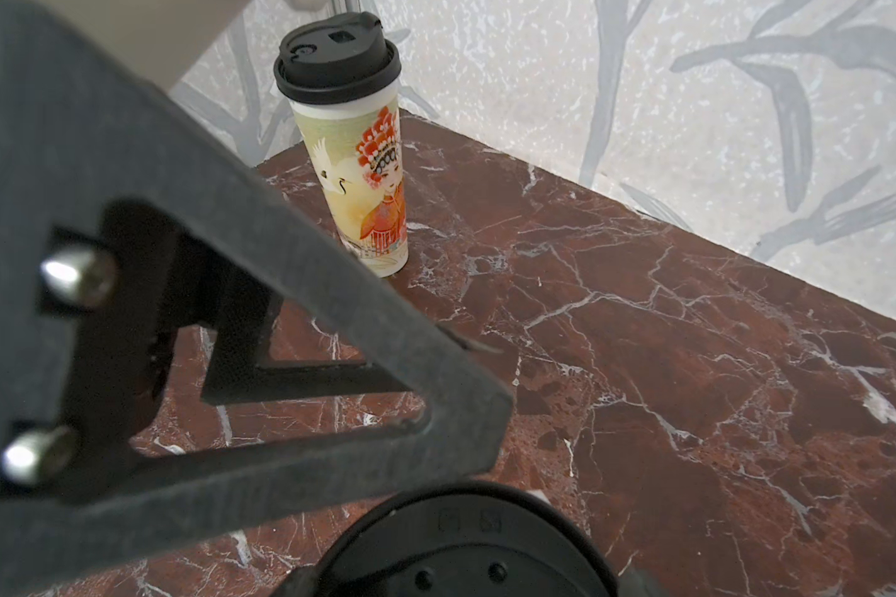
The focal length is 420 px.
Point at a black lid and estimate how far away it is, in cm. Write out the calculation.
Position in the image: (337, 62)
Edge pixels: (275, 79), (392, 42)
Apparent size = √((392 − 275)² + (79 − 42)²) = 123 px
Real size ≈ 8.5 cm
Depth = focal length × real size ÷ apparent size = 420 × 8.5 ÷ 123 = 29.0 cm
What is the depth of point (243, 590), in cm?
26.6
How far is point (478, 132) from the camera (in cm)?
58.1
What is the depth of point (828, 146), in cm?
36.4
